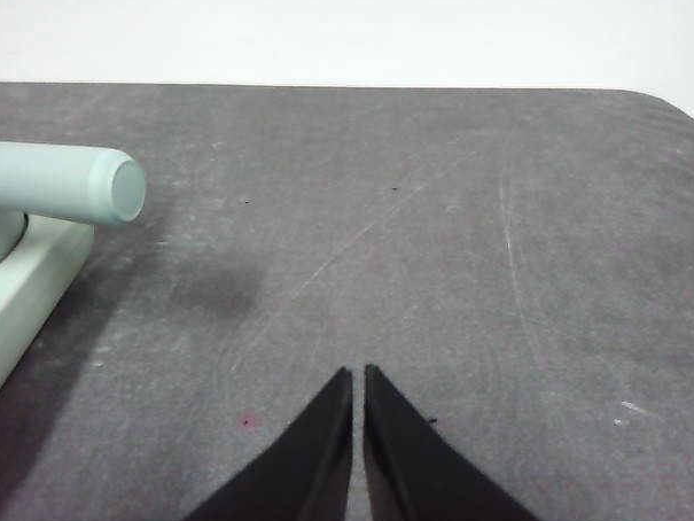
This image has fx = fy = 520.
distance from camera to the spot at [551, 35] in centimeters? 64.3 centimeters
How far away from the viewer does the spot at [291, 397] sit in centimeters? 26.2 centimeters
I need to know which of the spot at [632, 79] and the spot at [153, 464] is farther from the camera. The spot at [632, 79]
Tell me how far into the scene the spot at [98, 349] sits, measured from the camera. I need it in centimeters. 28.6 centimeters
